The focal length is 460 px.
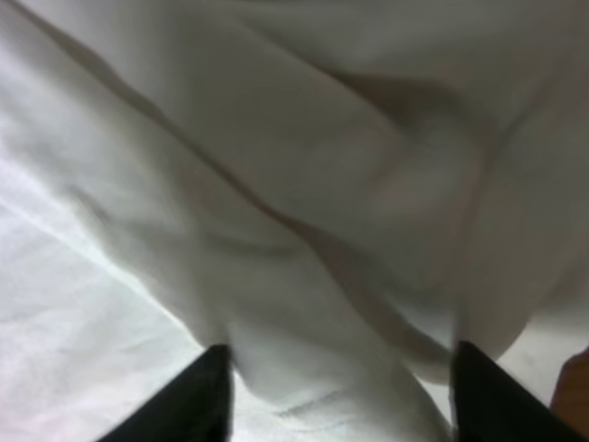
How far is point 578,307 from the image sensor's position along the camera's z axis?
0.110m

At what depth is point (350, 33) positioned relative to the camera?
8.9 centimetres

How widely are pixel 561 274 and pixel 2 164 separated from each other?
0.128 metres

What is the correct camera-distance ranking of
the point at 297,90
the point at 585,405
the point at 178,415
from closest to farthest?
1. the point at 178,415
2. the point at 297,90
3. the point at 585,405

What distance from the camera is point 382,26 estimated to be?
0.088 m

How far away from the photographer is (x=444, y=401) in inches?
4.51

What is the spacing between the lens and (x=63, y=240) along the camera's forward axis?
11.1 cm

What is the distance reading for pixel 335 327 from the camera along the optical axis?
4.32 inches

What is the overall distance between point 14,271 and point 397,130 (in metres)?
0.095

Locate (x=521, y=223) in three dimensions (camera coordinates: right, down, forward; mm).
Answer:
(52, 1, 101)

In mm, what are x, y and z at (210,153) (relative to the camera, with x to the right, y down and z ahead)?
(-17, -14, 100)

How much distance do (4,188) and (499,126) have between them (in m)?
0.108

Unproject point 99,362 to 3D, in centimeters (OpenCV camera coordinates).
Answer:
(-5.0, 3.7, 12.6)

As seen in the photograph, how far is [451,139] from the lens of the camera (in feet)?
0.315

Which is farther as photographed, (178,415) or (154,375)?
(154,375)

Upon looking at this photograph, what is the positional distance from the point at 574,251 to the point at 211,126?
88 mm

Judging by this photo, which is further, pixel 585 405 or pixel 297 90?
pixel 585 405

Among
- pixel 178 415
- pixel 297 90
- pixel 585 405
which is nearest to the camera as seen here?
pixel 178 415

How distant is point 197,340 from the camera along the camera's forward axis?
11.8 centimetres

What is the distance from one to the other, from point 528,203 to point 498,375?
0.139 feet

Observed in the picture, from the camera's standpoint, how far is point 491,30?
0.285 ft

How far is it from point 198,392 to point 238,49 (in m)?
0.063

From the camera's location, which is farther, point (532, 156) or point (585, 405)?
point (585, 405)
